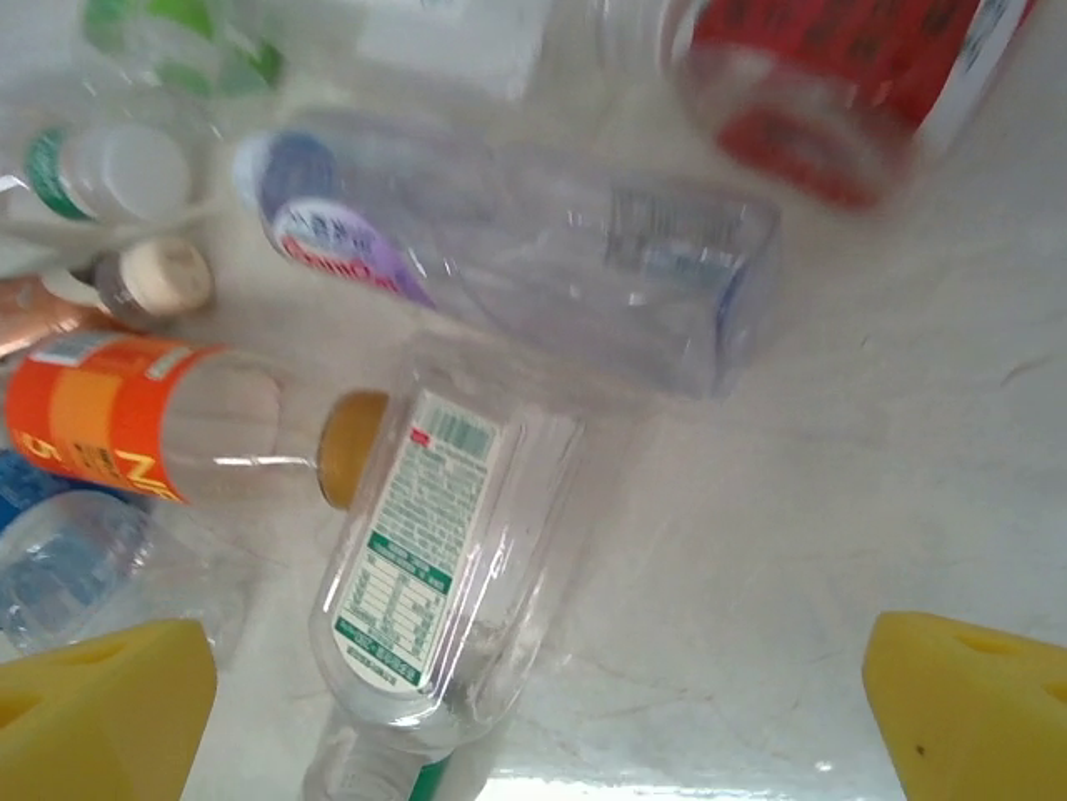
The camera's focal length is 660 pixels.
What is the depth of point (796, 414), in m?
0.188
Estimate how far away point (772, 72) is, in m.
0.136
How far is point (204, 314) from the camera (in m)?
0.286
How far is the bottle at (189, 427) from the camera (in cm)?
22.3
